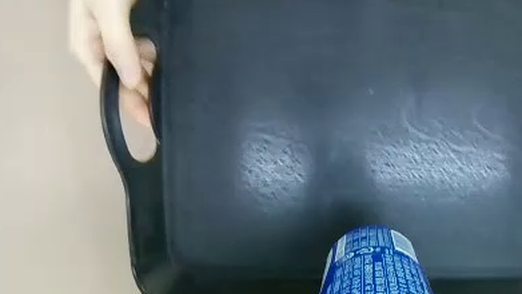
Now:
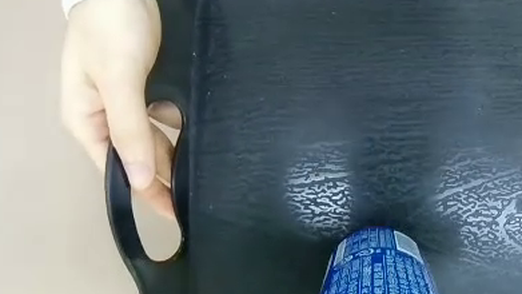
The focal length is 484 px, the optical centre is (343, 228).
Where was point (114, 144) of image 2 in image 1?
[108, 58]
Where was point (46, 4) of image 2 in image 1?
out of view
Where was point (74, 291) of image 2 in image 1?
[53, 249]
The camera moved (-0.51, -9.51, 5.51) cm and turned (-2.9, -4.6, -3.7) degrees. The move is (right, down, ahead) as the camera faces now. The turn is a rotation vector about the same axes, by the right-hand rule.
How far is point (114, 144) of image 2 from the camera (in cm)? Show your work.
In image 1: (108, 58)
Lens distortion: too large to triangulate
Estimated depth ~ 22.4 cm
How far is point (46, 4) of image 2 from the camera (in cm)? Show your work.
In image 1: out of view, so can't triangulate
Estimated depth ~ 41.3 cm
